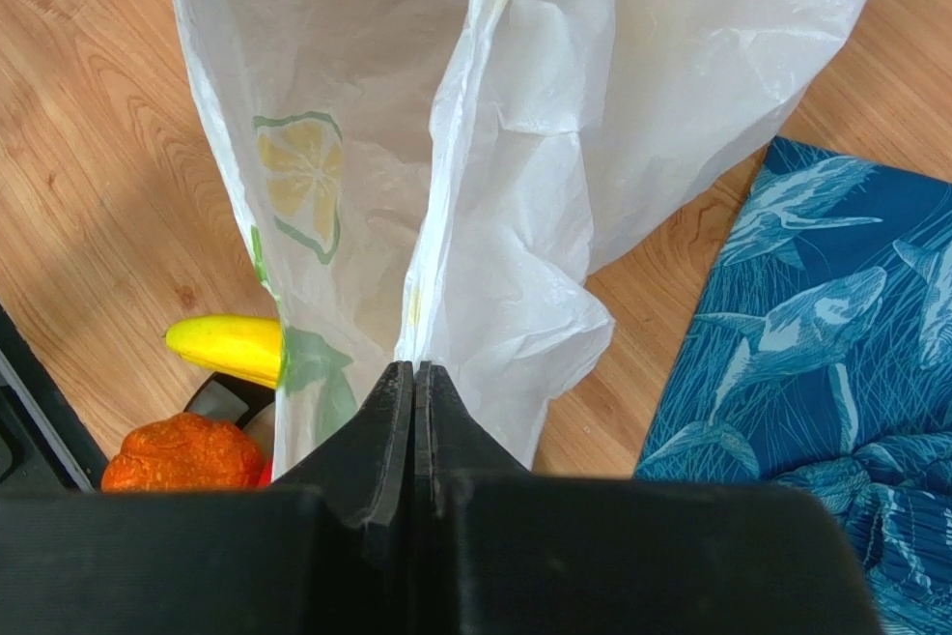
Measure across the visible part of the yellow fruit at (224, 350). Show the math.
True size ≈ 2.6 cm
Edge pixels: (218, 371), (235, 315)
Size in pixels = √((235 - 218)² + (371 - 315)²) = 59 px
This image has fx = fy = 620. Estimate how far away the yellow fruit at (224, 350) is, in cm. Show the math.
Depth = focal length · true size / size in pixels = 620 · 2.6 / 59 = 27.3 cm
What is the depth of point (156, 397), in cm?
39.5
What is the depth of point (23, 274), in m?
0.422
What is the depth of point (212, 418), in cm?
35.8
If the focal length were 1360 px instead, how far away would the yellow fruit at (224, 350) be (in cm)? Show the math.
Depth = focal length · true size / size in pixels = 1360 · 2.6 / 59 = 59.9 cm
